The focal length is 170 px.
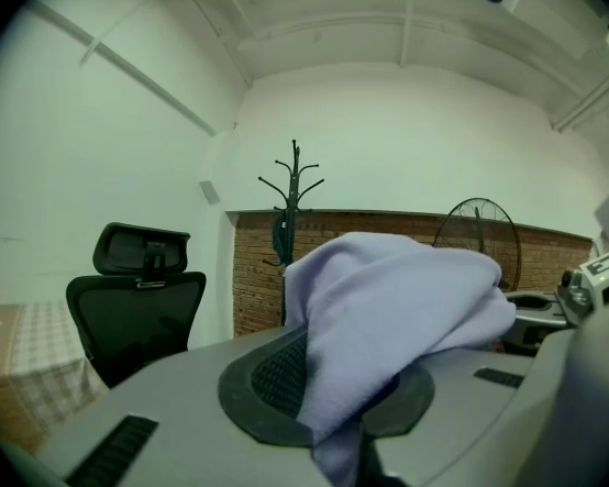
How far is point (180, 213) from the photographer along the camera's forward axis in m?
1.125

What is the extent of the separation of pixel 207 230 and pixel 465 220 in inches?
72.21

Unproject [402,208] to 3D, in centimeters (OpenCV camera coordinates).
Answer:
(65.6, -23.8, 99.0)

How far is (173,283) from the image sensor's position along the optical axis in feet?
1.620

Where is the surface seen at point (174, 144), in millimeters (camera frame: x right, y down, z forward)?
(-984, -735, 966)

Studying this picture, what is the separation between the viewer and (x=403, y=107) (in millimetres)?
1001

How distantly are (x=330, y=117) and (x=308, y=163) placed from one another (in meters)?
0.470

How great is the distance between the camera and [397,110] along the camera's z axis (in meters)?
1.016

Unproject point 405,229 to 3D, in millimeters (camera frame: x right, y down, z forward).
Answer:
(744, -108, 1103)

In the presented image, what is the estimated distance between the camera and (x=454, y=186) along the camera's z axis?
0.882 m

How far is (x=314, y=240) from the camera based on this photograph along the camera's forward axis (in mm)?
1303

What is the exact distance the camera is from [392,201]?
1.010m

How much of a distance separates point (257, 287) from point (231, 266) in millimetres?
333

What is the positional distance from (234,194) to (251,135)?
0.591 metres

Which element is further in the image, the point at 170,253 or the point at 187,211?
the point at 187,211

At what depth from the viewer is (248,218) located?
150.0 cm

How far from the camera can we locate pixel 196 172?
121.4 cm

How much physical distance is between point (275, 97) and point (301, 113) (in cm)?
44.2

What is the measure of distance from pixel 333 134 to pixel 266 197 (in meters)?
0.728

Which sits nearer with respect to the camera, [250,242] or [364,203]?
[364,203]
